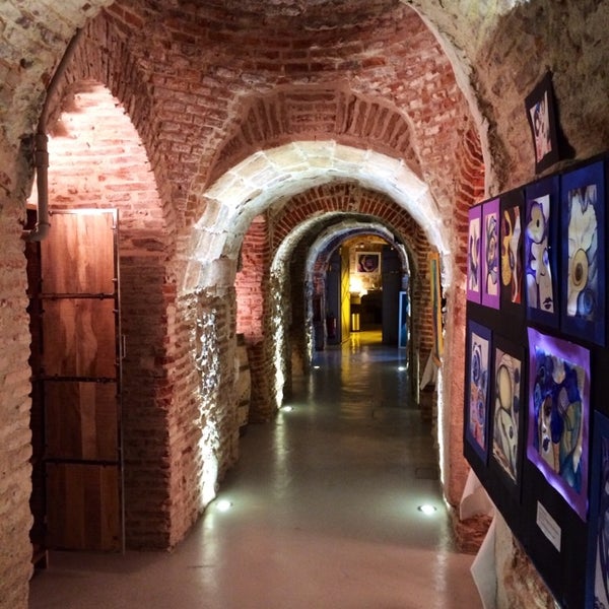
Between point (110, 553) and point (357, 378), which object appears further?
point (357, 378)

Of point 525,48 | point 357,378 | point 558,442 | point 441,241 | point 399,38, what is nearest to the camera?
point 558,442

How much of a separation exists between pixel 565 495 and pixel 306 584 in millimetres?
3230

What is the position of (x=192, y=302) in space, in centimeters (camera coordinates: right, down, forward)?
(-109, -1, 574)

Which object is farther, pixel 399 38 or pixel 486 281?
pixel 399 38

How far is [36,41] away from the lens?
9.48 ft

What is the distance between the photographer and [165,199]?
16.1ft

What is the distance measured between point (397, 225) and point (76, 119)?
20.6 ft

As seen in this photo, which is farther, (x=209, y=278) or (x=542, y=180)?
(x=209, y=278)

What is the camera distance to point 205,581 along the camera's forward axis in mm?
4672

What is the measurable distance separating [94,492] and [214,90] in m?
3.47

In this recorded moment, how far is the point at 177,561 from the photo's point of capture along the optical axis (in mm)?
4969

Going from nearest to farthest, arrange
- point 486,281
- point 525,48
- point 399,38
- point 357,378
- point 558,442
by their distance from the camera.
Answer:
1. point 558,442
2. point 525,48
3. point 486,281
4. point 399,38
5. point 357,378

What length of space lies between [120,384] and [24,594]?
181 cm

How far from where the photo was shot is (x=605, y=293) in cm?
165

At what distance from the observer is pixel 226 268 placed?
23.2 feet

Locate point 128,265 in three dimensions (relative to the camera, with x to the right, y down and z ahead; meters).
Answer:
(-1.51, -0.33, 5.04)

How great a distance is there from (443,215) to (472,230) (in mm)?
2125

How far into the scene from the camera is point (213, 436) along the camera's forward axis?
6.52m

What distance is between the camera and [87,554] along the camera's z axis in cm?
502

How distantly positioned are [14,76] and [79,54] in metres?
0.80

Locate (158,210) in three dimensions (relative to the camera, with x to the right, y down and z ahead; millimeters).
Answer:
(-1202, -775, 4855)

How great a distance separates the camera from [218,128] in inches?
198
